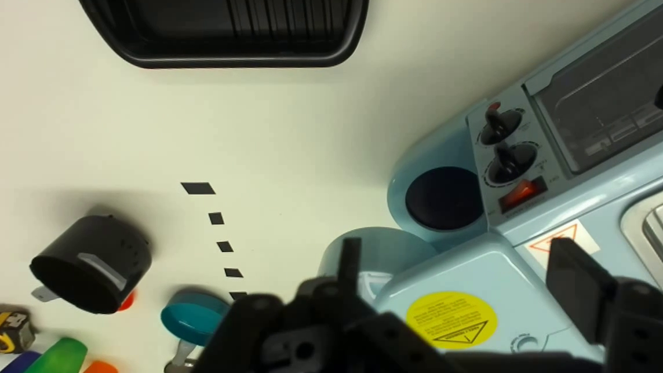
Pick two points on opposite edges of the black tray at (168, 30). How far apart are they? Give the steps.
Real size ≈ 24.3 cm
Opposite edges: (98, 30), (361, 30)
Apparent size = 361 - 98 = 263 px
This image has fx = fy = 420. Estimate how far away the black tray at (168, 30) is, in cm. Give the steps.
Depth = focal length × real size / apparent size = 420 × 24.3 / 263 = 38.8 cm
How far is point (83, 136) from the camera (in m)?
0.492
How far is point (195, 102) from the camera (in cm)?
45.2
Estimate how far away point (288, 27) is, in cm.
39.6
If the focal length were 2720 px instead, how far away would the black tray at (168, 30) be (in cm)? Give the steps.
Depth = focal length × real size / apparent size = 2720 × 24.3 / 263 = 251.3 cm
